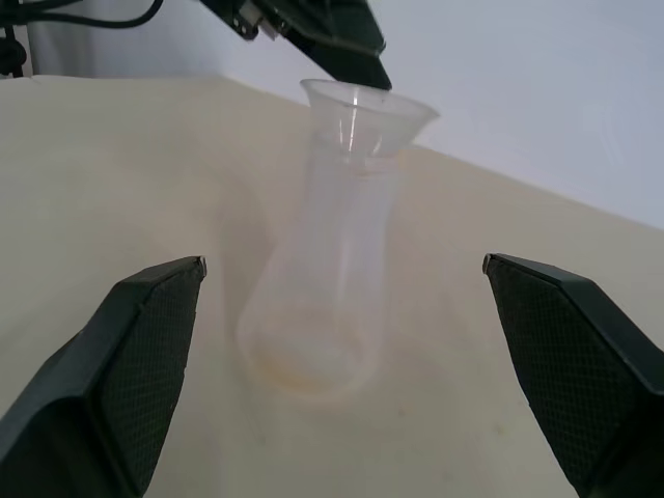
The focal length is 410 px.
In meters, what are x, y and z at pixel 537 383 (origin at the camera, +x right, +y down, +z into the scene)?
(0.041, 0.026, 0.078)

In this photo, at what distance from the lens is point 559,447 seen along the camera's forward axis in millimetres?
72

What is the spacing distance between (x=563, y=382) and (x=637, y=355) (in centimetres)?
1.4

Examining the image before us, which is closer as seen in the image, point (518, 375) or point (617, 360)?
point (617, 360)

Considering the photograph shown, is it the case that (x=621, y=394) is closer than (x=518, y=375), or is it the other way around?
(x=621, y=394)

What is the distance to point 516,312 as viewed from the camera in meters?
0.087

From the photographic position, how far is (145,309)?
68mm

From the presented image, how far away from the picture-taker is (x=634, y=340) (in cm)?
6.2

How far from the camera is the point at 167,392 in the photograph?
76 mm

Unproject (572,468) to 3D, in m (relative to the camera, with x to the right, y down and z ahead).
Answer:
(0.042, 0.037, 0.069)

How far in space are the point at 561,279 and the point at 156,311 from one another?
0.240 ft

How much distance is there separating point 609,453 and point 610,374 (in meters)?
0.013

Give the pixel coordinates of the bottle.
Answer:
(319, 302)

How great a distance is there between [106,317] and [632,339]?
8.3 centimetres

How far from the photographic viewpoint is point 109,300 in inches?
2.77

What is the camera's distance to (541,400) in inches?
3.04

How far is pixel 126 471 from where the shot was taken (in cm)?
6.2

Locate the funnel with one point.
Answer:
[367,119]
